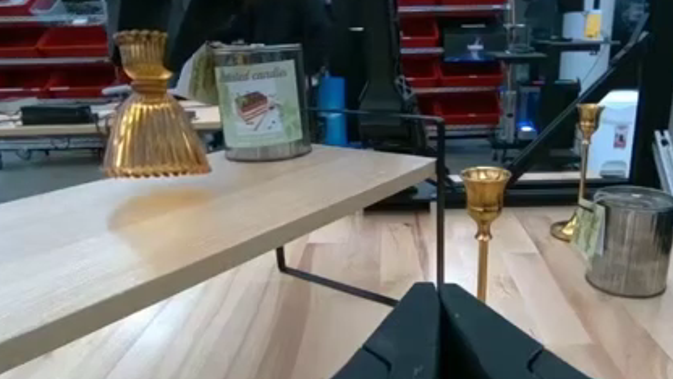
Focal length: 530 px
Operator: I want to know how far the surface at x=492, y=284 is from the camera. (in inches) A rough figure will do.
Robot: Somewhere near 20 in.
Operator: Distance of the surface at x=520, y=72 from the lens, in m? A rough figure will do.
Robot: 3.39 m or so.
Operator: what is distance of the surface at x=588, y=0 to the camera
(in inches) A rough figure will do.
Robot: Somewhere near 142 in.
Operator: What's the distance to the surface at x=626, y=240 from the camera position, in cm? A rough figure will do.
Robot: Close to 46 cm.
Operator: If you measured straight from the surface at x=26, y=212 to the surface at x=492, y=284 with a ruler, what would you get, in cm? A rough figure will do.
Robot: Just about 40 cm.
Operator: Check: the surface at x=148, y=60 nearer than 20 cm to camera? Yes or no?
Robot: no
